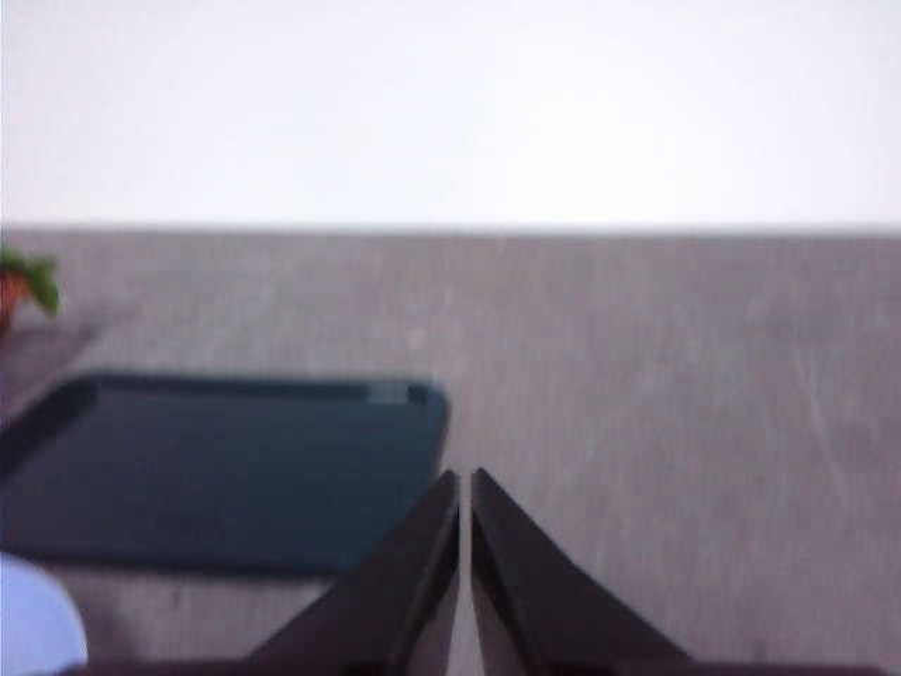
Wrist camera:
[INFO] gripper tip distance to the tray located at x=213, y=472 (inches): 10.9
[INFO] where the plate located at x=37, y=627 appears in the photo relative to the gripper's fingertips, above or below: below
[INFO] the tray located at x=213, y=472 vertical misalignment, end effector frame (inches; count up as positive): -5.1
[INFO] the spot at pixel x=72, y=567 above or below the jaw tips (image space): below
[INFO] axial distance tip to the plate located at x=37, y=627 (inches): 3.8
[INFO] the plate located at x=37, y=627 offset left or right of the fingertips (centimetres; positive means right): -17.7
